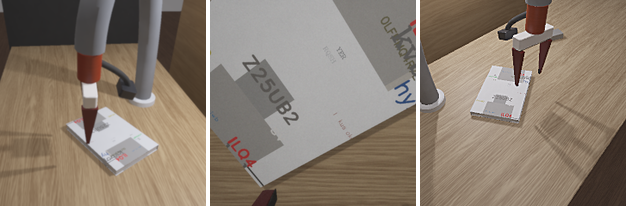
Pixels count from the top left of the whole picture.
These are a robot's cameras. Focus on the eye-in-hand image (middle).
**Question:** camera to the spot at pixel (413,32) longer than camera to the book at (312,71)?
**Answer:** no

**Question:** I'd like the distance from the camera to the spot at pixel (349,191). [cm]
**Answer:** ~21.0 centimetres

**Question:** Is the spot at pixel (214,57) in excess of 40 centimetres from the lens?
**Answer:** no

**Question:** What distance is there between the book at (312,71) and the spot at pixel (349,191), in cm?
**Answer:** ~13.1 centimetres

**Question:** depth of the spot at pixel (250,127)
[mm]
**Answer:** ~193 millimetres

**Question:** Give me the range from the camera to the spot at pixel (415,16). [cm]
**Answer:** ~13.4 centimetres

